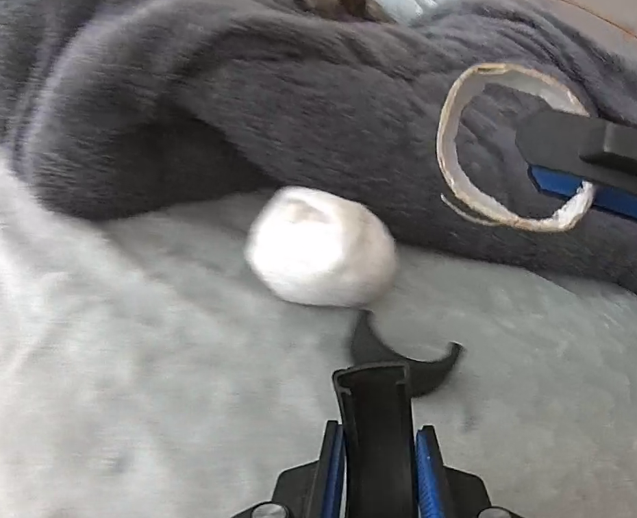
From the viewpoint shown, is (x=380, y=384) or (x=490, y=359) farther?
(x=490, y=359)

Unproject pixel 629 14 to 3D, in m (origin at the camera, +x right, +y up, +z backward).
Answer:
(1.179, 1.089, -1.156)

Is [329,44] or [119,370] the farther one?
[329,44]

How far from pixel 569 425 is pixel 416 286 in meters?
0.110

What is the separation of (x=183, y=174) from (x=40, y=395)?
0.440 ft

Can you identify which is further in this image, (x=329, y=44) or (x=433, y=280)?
(x=433, y=280)

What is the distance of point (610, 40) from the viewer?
1222mm

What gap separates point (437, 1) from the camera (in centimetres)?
65.5

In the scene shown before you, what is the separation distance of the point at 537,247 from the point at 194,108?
22.3cm

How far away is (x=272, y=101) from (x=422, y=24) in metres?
0.324

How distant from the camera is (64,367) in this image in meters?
0.137

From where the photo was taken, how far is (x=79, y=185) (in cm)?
18.6

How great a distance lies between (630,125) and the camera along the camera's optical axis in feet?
1.005

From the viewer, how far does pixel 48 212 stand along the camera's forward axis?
20.2 cm

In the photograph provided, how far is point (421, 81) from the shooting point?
10.57 inches

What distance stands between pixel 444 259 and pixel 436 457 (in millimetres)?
180

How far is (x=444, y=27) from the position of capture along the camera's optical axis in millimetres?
340

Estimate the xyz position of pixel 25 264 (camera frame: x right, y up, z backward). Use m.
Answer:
(-0.144, 0.005, -0.171)

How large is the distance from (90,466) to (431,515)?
108 mm

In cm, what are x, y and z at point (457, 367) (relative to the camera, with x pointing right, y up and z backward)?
(6.4, -5.0, -18.4)

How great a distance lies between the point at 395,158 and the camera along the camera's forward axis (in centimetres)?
21.4

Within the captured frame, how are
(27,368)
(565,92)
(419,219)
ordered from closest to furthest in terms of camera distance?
(565,92)
(27,368)
(419,219)

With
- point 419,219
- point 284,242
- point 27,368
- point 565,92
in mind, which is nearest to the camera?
point 565,92
